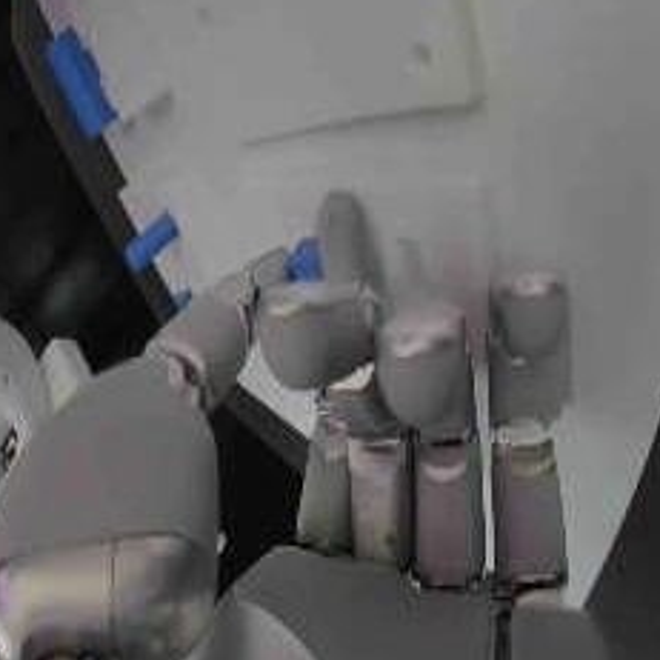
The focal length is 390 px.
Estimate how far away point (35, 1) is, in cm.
30.3
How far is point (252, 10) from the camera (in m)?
0.109
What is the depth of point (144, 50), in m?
0.169
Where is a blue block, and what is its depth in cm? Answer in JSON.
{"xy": [70, 64], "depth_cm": 21.6}
